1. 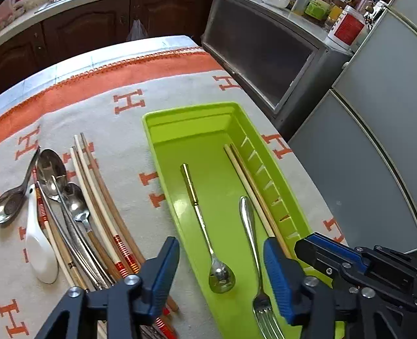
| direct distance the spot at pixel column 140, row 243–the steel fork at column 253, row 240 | 115 millimetres |
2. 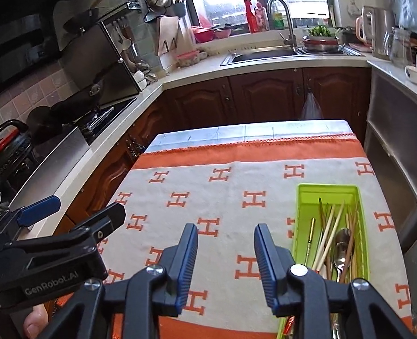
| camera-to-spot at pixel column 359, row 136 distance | 984 millimetres |
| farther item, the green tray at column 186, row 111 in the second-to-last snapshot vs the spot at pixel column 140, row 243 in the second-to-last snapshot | the green tray at column 186, row 111 in the second-to-last snapshot |
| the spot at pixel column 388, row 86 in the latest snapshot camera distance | 605 millimetres |
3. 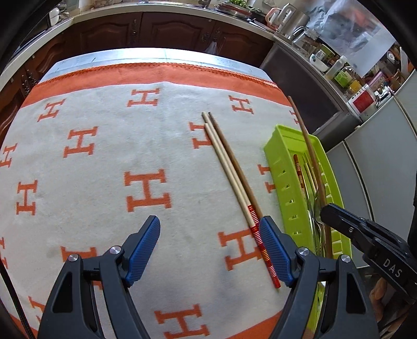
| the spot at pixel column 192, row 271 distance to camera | 137 millimetres |
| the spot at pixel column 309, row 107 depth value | 575 millimetres |
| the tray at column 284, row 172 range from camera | 194 millimetres |
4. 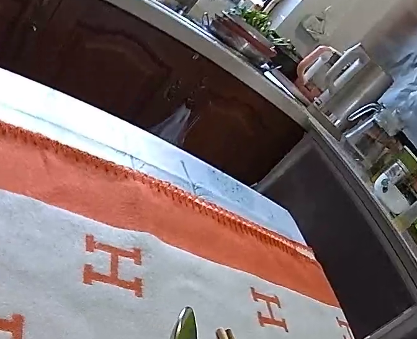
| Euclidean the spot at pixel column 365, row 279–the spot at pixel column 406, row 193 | 357 millimetres |
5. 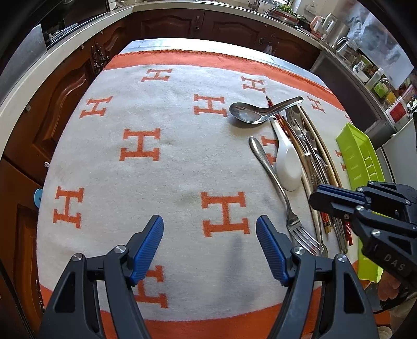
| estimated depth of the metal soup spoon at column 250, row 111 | 214 millimetres |
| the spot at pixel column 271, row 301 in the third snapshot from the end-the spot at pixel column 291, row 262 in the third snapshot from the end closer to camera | the spot at pixel column 291, row 262 in the third snapshot from the end |
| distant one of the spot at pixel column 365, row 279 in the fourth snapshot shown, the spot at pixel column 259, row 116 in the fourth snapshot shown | the spot at pixel column 259, row 116 in the fourth snapshot shown |
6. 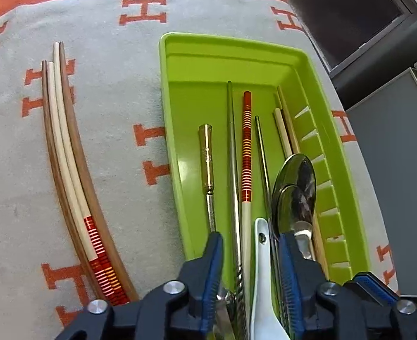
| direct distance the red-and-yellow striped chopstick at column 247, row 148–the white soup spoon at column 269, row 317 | 118 millimetres |
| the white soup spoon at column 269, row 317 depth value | 140 millimetres |
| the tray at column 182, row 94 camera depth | 187 millimetres |
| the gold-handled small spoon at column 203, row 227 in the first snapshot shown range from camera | 194 millimetres |
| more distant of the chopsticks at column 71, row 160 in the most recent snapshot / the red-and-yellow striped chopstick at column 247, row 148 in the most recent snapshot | the red-and-yellow striped chopstick |
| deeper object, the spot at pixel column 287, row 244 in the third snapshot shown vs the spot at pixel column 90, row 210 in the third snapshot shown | the spot at pixel column 90, row 210 in the third snapshot shown |
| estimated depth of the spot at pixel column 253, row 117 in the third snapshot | 269 millimetres |
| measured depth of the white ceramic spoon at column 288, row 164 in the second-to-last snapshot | 174 millimetres |
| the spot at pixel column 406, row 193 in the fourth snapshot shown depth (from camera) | 1002 millimetres |
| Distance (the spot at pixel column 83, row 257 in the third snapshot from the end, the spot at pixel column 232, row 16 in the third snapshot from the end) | 1013 millimetres |
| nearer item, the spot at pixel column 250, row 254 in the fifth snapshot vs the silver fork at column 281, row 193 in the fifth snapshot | the spot at pixel column 250, row 254 in the fifth snapshot |
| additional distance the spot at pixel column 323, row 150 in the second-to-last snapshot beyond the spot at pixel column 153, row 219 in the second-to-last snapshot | 96 millimetres |
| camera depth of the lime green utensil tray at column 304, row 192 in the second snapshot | 358 millimetres |
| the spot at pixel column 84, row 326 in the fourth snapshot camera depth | 196 millimetres |
